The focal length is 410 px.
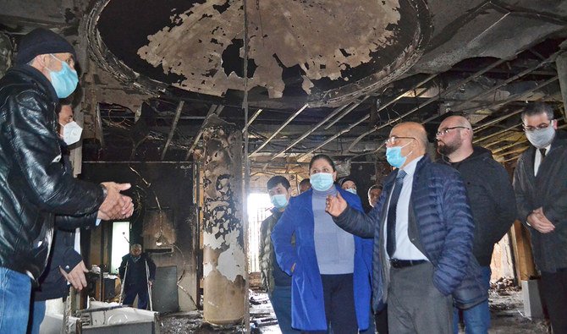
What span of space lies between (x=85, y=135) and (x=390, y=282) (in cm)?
514

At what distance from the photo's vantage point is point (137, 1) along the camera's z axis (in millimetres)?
2355

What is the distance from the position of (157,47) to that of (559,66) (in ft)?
19.7

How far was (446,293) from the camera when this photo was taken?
2.41m

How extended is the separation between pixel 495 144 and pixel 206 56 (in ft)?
42.7

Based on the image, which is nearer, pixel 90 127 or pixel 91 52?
pixel 91 52

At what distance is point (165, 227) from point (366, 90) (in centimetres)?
1032

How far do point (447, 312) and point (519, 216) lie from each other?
1.25m

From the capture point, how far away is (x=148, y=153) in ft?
40.8

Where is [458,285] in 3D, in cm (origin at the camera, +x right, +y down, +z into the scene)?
(103, 70, 242)

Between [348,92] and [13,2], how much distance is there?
2695mm

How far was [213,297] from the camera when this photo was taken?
813cm

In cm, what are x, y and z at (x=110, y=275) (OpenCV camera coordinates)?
(-482, 302, 1148)

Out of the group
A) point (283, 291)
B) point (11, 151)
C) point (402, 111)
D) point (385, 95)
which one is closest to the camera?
point (11, 151)

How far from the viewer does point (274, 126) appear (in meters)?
10.8

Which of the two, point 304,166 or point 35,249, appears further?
point 304,166

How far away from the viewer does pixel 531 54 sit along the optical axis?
6.86m

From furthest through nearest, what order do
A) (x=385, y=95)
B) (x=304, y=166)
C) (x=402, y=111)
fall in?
(x=304, y=166) > (x=402, y=111) > (x=385, y=95)

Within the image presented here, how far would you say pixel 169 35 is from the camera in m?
2.71

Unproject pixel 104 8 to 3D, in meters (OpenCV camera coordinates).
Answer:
(-0.92, -0.82, 2.11)

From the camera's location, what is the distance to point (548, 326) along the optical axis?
6500 mm

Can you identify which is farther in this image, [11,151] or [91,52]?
[91,52]

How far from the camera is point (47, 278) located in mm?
2686
